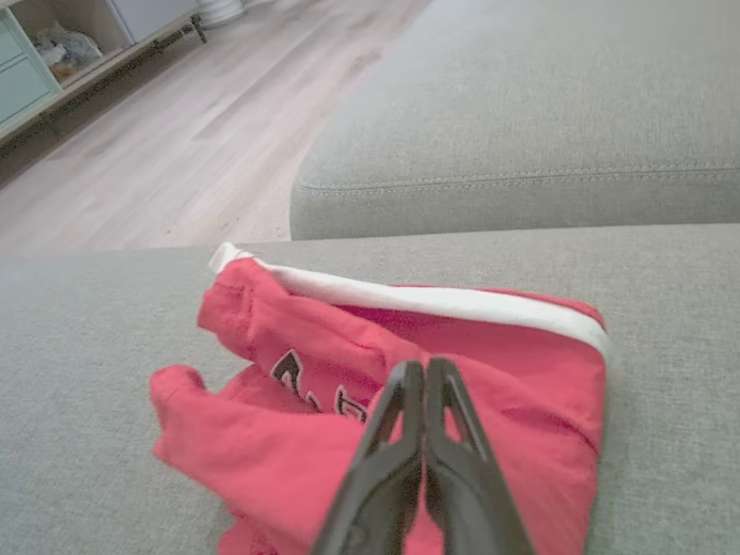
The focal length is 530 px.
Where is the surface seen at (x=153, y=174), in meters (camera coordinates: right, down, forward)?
(-0.667, -0.314, 1.736)

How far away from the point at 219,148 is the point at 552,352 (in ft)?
5.49

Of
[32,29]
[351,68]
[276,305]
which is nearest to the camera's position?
[276,305]

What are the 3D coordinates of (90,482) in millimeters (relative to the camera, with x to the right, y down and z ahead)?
(-141, 104, 267)

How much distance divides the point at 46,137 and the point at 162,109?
620 mm

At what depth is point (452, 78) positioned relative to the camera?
1.966ft

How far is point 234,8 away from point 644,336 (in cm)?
343.9

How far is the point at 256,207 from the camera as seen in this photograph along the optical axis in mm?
1348

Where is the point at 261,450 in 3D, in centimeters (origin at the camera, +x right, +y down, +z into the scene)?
(-3.3, 5.3, 16.0)

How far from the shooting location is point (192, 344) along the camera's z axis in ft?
1.10

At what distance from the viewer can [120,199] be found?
166.2 cm

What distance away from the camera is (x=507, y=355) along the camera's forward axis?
0.680 feet

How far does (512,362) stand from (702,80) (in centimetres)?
40.4

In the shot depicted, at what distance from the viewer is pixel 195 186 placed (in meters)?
1.56

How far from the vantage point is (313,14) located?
277.6 cm

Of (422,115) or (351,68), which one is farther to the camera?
(351,68)

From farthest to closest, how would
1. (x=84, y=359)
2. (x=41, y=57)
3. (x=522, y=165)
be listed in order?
(x=41, y=57) > (x=522, y=165) > (x=84, y=359)

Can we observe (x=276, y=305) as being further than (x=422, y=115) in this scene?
No

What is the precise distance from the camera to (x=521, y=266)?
316 millimetres

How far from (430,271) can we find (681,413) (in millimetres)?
169

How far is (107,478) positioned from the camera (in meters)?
0.27

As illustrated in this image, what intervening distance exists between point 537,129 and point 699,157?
13.9 centimetres

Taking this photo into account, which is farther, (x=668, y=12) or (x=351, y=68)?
(x=351, y=68)
